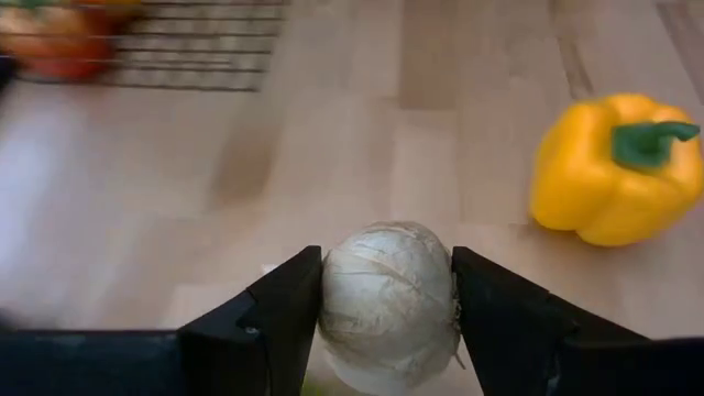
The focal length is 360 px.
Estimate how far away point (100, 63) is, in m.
0.346
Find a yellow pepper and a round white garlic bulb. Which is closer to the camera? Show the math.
Yellow pepper: pixel (617, 177), depth ≈ 17.2 cm
Round white garlic bulb: pixel (389, 331), depth ≈ 8.7 cm
Compare the depths: 8.7 < 17.2
Answer: round white garlic bulb
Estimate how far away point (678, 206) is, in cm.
17.0
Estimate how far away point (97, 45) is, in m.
0.339
